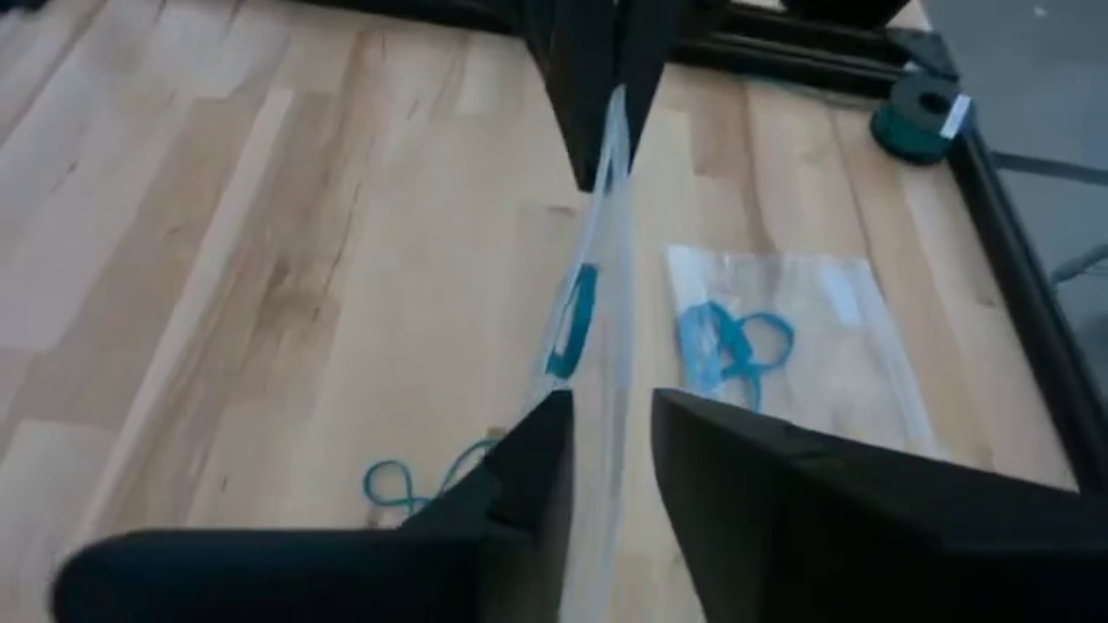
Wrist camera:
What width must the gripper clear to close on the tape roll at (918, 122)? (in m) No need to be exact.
Around 0.06 m, I'd say.
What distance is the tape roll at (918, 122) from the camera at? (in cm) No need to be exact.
The camera is 43 cm from the tape roll at (918, 122).
